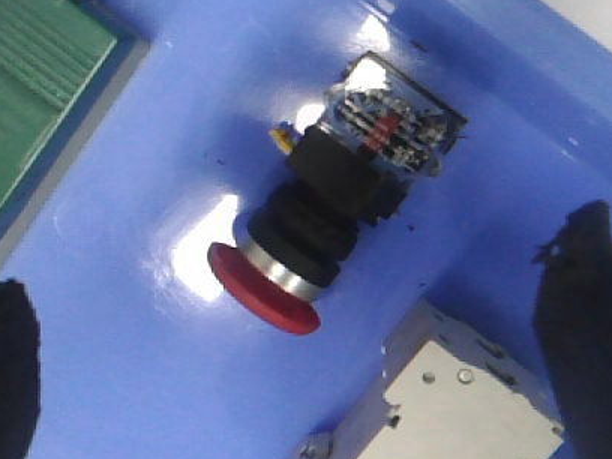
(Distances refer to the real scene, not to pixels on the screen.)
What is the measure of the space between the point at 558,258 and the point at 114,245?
6.34 inches

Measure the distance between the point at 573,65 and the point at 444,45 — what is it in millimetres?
37

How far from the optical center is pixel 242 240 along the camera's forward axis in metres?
0.206

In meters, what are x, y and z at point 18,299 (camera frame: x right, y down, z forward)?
(-0.038, 0.009, 0.098)

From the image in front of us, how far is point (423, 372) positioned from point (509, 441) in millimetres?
28

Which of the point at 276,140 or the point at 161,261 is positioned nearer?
the point at 276,140

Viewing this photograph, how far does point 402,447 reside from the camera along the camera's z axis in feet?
0.663

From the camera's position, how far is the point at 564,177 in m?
0.220

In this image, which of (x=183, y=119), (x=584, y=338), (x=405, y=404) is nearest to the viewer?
(x=584, y=338)

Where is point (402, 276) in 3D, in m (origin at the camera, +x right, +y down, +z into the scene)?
(0.030, 0.014, 0.230)

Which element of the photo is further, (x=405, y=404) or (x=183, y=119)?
(x=183, y=119)

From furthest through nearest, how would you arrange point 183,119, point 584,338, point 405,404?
point 183,119, point 405,404, point 584,338

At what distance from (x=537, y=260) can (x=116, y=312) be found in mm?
133

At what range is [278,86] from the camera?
8.74 inches

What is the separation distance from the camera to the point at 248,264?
0.669 ft

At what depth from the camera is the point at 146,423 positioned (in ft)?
0.811

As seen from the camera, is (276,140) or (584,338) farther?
(276,140)

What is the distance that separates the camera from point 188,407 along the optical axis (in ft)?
0.803

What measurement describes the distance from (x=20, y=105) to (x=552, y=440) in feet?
0.549

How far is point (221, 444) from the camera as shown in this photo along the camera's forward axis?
0.246 m

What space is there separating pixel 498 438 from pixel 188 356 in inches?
3.86

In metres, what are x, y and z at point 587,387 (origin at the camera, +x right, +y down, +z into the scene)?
(0.035, 0.020, 0.097)

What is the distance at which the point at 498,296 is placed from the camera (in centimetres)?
22.9
